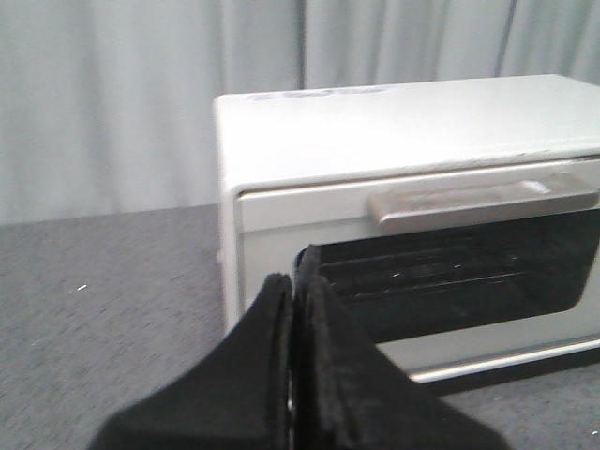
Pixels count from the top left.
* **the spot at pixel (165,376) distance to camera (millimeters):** 389
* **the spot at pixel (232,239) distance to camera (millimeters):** 269
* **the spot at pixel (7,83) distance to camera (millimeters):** 559
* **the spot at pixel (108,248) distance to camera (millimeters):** 575
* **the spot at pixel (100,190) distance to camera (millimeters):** 644
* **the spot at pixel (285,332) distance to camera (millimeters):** 97
